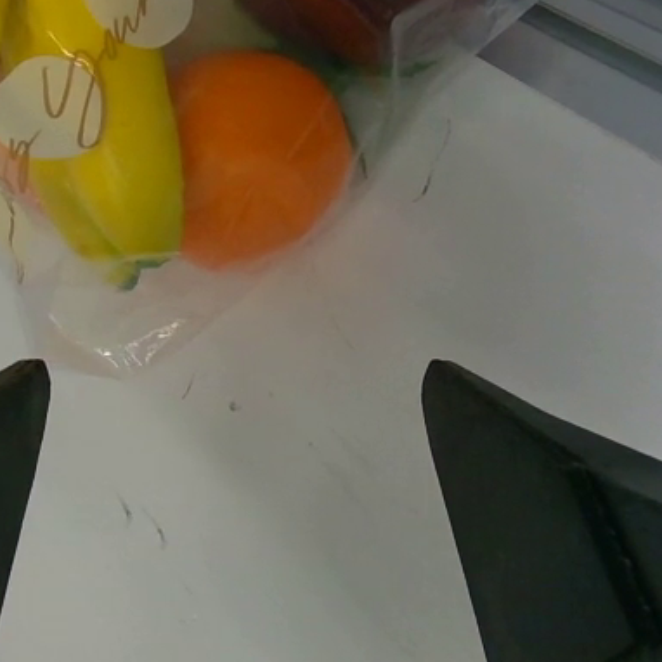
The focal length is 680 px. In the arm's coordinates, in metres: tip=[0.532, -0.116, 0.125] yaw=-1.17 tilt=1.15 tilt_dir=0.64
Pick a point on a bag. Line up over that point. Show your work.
Bag: at (148, 64)
Going straight down, the gripper lands at: (377, 401)
Gap right in the picture ≈ -0.020 m
Gap up in the picture ≈ 0.078 m
Picture right, in the arm's axes = (cos(yaw), sin(yaw)) = (cos(-1.17), sin(-1.17)) = (0.390, -0.921)
Picture up, in the arm's axes = (-sin(yaw), cos(yaw)) = (0.921, 0.390)
Move = gap right × picture right + gap up × picture up = -0.020 × (0.390, -0.921) + 0.078 × (0.921, 0.390) = (0.064, 0.049) m
New position = tip + move = (0.532, -0.116) + (0.064, 0.049) = (0.596, -0.067) m
Distance to move = √(0.064² + 0.049²) = 0.081 m
Lined up before moving (within 0.02 m)? 0.081 ≥ 0.02, so no
